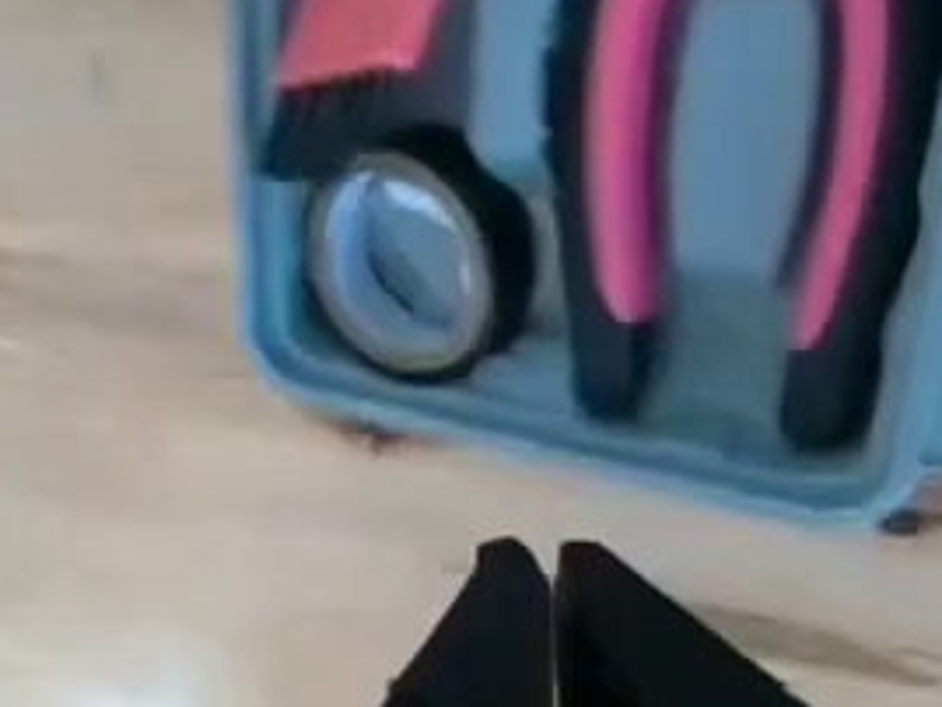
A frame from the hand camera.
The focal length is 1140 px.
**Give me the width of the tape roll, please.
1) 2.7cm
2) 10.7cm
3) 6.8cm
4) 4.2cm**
4)

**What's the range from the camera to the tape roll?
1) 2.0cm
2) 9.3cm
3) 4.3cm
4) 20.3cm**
4)

